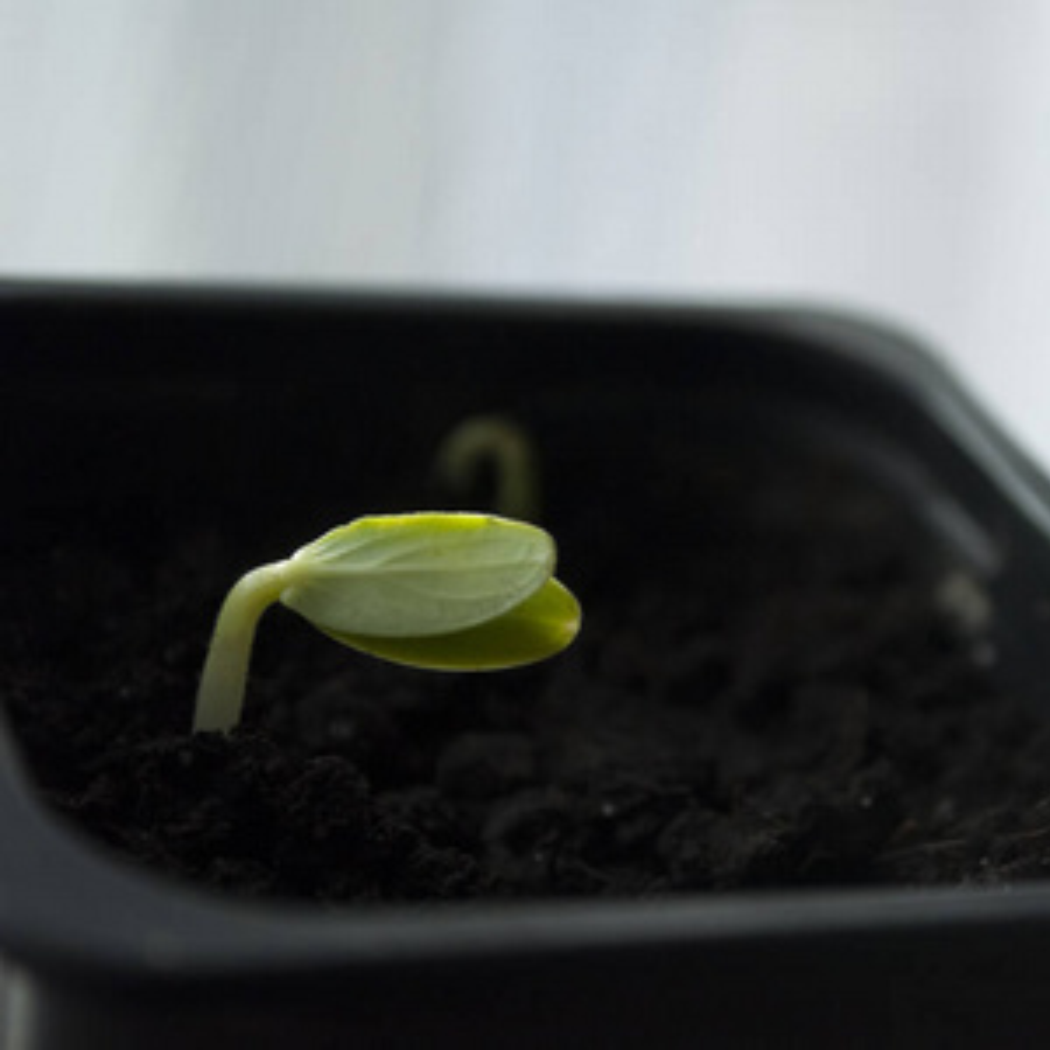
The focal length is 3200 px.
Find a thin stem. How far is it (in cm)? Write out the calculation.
Location: (236, 645)
Opposite edges: (204, 729), (267, 565)
Apparent size = √((267 − 204)² + (729 − 565)²) = 176 px
Actual size ≈ 1.2 cm
Depth = focal length × actual size ÷ apparent size = 3200 × 1.2 ÷ 176 = 21.8 cm
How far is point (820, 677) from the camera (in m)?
0.273
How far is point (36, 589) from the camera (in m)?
0.251
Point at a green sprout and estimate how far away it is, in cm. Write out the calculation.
Location: (404, 600)
Opposite edges: (215, 631), (551, 575)
Apparent size = √((551 − 215)² + (631 − 575)²) = 341 px
Actual size ≈ 2.3 cm
Depth = focal length × actual size ÷ apparent size = 3200 × 2.3 ÷ 341 = 21.6 cm
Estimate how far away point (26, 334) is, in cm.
26.7
